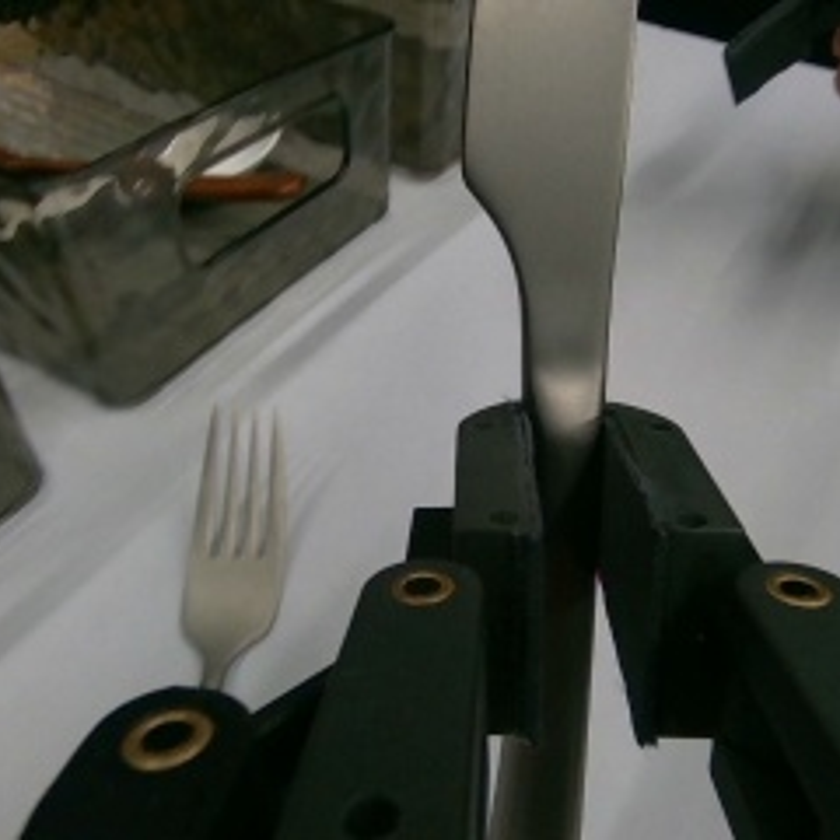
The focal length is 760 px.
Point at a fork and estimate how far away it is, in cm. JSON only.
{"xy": [232, 526], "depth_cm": 20.5}
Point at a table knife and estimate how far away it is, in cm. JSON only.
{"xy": [551, 194], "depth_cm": 9.2}
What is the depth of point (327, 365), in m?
0.26
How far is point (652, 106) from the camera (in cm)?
43.1
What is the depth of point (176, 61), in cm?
33.6
